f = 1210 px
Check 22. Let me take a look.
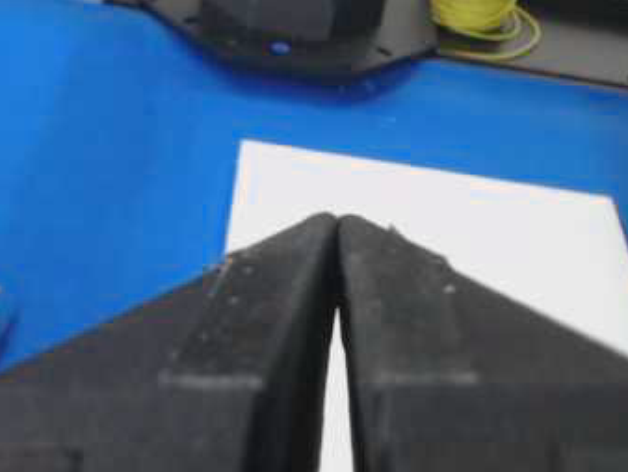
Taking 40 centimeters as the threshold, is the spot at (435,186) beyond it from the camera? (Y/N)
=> Y
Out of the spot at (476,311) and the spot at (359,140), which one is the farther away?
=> The spot at (359,140)
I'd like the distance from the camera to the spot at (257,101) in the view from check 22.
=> 75.2 centimeters
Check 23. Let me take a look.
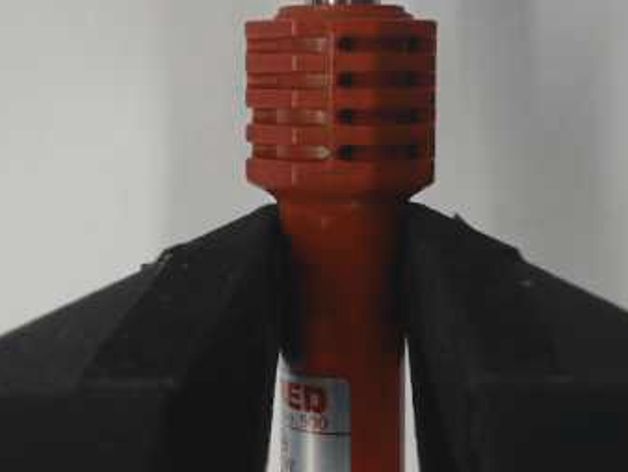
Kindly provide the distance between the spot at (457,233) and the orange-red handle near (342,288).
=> 2.2 centimeters
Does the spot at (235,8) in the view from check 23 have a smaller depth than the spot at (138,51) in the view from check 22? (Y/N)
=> Y
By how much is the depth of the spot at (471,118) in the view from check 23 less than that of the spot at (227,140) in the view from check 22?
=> 49.9 centimeters
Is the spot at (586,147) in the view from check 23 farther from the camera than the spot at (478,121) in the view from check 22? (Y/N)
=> N
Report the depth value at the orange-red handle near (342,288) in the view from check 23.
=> 15.0 centimeters
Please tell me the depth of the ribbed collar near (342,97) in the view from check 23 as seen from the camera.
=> 14.4 centimeters
